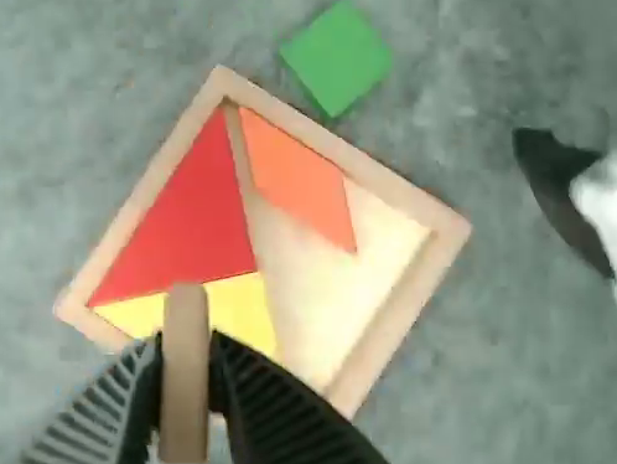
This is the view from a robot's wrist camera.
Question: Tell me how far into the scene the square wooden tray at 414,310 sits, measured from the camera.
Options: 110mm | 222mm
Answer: 222mm

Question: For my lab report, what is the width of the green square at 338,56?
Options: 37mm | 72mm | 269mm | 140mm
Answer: 37mm

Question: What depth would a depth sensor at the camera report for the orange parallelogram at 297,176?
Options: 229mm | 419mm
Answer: 229mm

